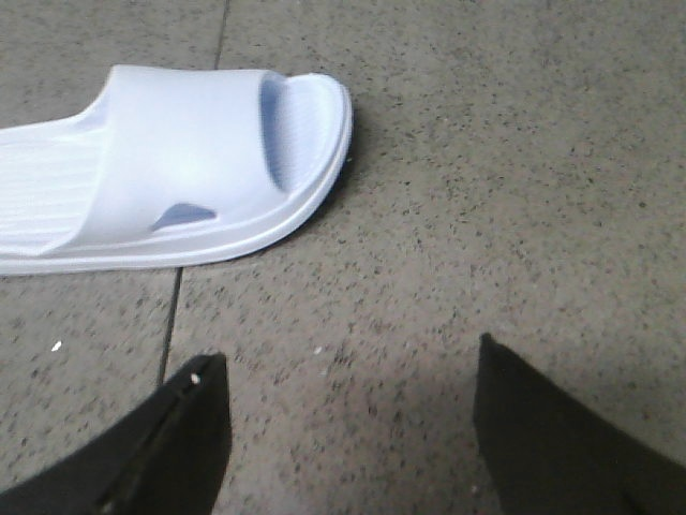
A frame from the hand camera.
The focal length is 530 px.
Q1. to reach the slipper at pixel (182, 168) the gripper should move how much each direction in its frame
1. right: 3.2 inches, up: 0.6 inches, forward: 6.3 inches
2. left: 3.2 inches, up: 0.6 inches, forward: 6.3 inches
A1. 2.

